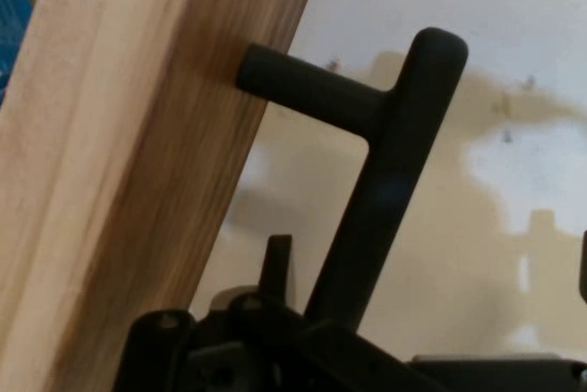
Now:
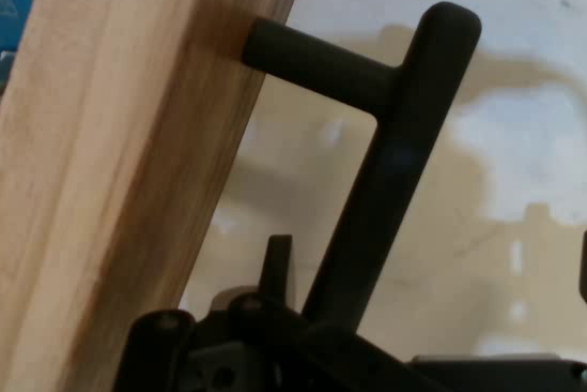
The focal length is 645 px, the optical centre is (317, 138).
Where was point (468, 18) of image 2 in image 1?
moved
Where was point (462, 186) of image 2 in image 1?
out of view
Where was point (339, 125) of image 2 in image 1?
out of view
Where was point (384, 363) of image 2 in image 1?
on the gripper
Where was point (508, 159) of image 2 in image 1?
out of view
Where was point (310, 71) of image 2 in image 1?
moved
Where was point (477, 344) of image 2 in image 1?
out of view
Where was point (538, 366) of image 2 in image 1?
on the gripper
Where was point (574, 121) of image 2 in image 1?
out of view
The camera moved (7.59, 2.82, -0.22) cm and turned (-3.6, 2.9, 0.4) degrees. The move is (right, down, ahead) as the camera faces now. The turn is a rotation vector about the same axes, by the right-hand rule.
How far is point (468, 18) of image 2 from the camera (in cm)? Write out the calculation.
Same point in image 1: it moved, so can't triangulate
Depth by eye: about 14.4 cm
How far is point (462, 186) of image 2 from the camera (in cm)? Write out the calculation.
Same point in image 1: out of view, so can't triangulate
Depth by eye: about 23.5 cm
